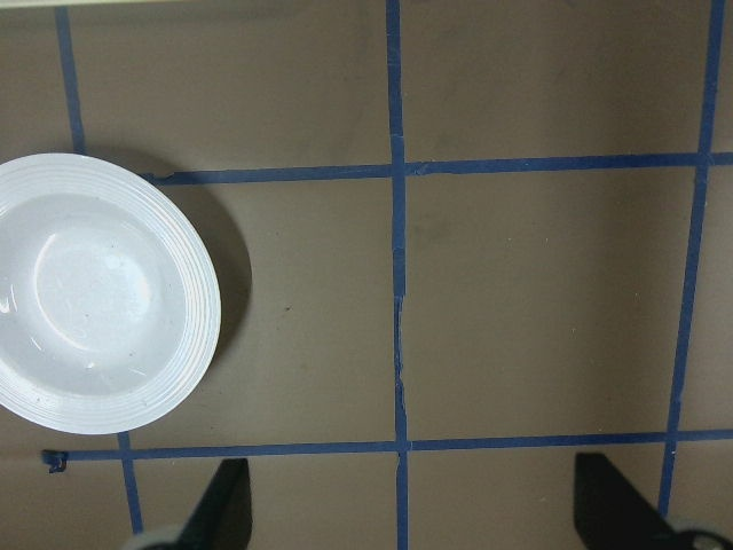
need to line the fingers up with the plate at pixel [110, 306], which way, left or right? To grasp the plate at pixel [110, 306], the jaws have to slide left.
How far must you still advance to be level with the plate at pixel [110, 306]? The approach depth from the fingertips to the plate at pixel [110, 306] is about 274 millimeters.
